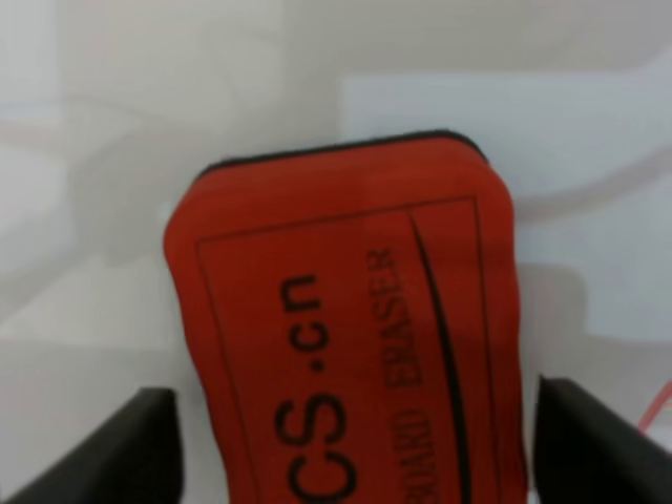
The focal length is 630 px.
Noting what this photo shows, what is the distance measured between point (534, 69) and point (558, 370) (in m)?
0.066

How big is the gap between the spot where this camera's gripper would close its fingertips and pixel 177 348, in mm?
40

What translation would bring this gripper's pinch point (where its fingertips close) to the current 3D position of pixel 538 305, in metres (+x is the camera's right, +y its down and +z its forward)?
(0.038, -0.020, 0.013)

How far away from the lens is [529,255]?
0.128 metres

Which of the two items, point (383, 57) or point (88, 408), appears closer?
point (383, 57)

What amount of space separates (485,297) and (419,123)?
0.111ft

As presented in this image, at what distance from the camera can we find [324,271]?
0.327 ft

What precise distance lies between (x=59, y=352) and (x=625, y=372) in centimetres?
12.1

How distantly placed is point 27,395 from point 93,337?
0.021 m

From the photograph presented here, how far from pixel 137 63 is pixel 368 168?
0.044 meters

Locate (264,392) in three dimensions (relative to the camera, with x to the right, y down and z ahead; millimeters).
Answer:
(-12, 23, 108)

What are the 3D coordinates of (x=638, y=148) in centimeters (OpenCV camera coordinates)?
(5.7, -2.0, 11.9)

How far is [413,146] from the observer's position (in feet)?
0.331

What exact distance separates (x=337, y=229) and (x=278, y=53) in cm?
3.4

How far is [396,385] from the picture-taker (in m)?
0.108

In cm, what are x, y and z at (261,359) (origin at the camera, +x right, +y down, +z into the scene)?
(-1.2, 1.7, 10.6)

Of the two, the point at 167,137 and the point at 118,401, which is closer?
the point at 167,137

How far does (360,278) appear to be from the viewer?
0.100m

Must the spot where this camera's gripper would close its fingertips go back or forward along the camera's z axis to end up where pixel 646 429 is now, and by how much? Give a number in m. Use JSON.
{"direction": "forward", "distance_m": 0.023}

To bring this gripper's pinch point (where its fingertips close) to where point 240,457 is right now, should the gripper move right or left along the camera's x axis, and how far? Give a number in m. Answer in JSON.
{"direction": "left", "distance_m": 0.021}

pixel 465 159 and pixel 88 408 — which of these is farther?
pixel 88 408

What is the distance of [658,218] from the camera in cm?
12.6

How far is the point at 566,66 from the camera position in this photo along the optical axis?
11.0 centimetres

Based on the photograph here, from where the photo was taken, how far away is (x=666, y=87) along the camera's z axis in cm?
11.4

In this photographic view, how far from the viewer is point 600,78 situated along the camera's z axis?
0.112 metres
